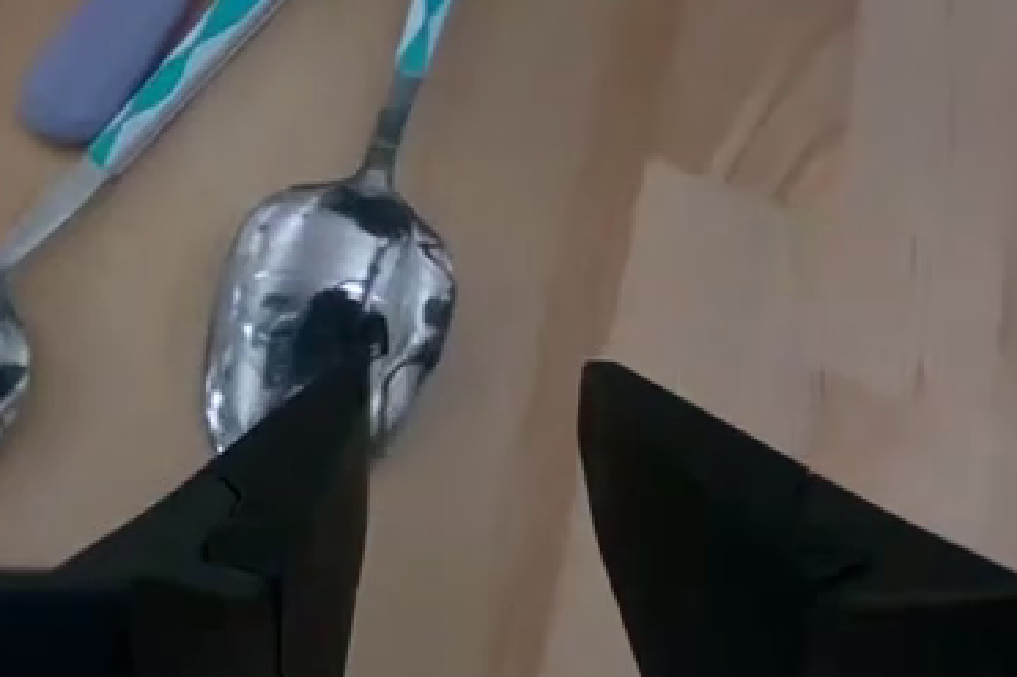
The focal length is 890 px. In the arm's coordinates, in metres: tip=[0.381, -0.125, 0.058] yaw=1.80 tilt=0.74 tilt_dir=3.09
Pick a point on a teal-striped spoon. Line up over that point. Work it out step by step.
Teal-striped spoon: at (335, 289)
Going straight down, the gripper lands at: (383, 469)
Offset right in the picture ~ -0.012 m
Offset up in the picture ~ 0.028 m
Picture right, in the arm's axes = (cos(yaw), sin(yaw)) = (cos(1.80), sin(1.80)) = (-0.227, 0.974)
Picture up, in the arm's axes = (-sin(yaw), cos(yaw)) = (-0.974, -0.227)
Move = offset right * picture right + offset up * picture up = -0.012 * (-0.227, 0.974) + 0.028 * (-0.974, -0.227) = (-0.025, -0.018) m
Target = tip + move = (0.381, -0.125) + (-0.025, -0.018) = (0.356, -0.143) m
Length of the move = sqrt((-0.025)**2 + (-0.018)**2) = 0.031 m
Lined up already (within 0.02 m)? 0.031 >= 0.02, so no
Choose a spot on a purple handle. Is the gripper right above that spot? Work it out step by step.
Purple handle: at (100, 58)
Going straight down, the gripper lands at: (383, 469)
Offset right in the picture ~ -0.057 m
Offset up in the picture ~ 0.074 m
Picture right, in the arm's axes = (cos(yaw), sin(yaw)) = (cos(1.80), sin(1.80)) = (-0.227, 0.974)
Picture up, in the arm's axes = (-sin(yaw), cos(yaw)) = (-0.974, -0.227)
Move = offset right * picture right + offset up * picture up = -0.057 * (-0.227, 0.974) + 0.074 * (-0.974, -0.227) = (-0.059, -0.072) m
Target = tip + move = (0.381, -0.125) + (-0.059, -0.072) = (0.322, -0.197) m
Length of the move = sqrt((-0.059)**2 + (-0.072)**2) = 0.093 m
Lined up (within 0.02 m)? 0.093 >= 0.02, so no
